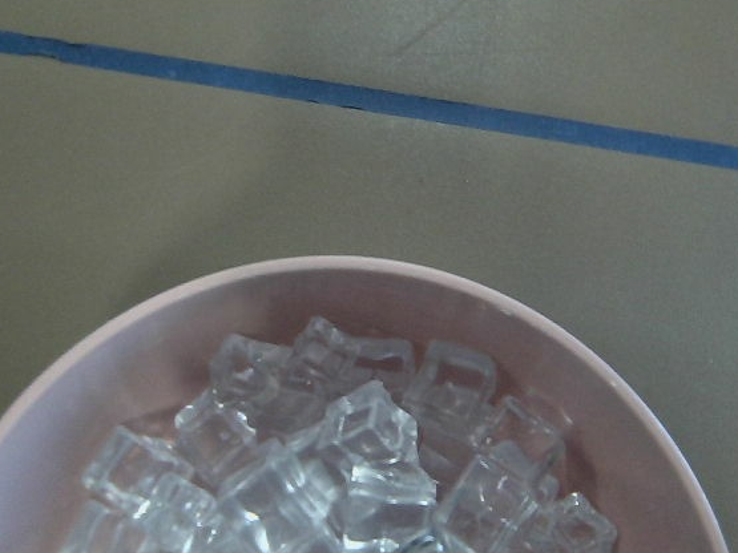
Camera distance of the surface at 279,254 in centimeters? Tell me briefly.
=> 25.6 centimeters.
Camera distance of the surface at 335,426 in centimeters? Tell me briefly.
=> 19.5 centimeters.
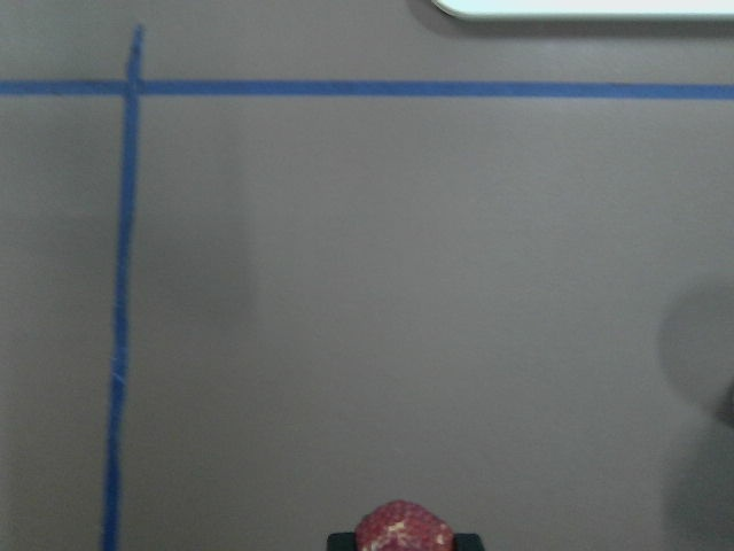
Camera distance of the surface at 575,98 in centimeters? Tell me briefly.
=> 33.2 centimeters.
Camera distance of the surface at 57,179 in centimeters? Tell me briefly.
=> 32.6 centimeters.
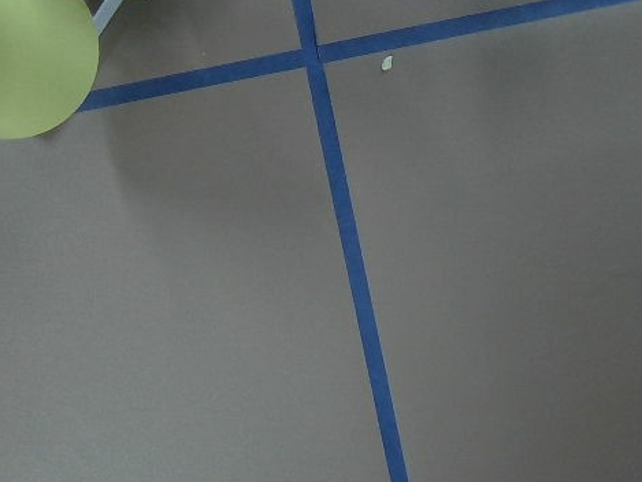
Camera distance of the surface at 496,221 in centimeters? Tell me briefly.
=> 34.9 centimeters.
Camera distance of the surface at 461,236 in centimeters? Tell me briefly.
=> 34.9 centimeters.
